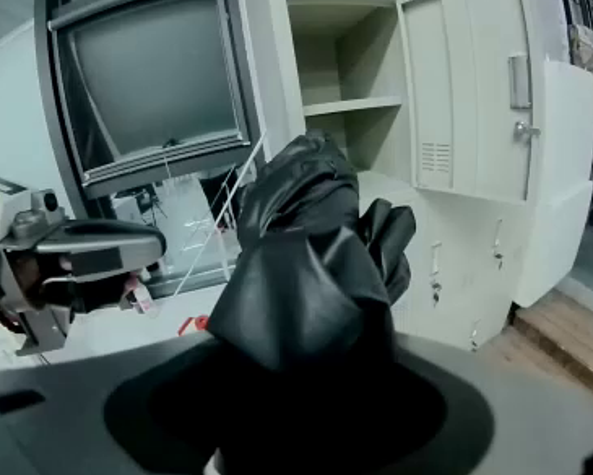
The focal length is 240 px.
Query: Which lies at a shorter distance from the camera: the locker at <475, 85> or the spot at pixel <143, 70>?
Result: The locker at <475, 85>.
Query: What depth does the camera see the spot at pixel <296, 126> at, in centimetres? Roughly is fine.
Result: 41 cm.
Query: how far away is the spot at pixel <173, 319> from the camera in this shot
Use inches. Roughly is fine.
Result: 43 in.
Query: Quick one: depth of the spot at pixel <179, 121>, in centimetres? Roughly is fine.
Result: 107 cm.
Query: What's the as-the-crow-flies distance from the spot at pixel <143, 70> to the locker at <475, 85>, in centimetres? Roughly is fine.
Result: 132 cm.
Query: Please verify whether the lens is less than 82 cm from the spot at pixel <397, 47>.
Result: Yes.
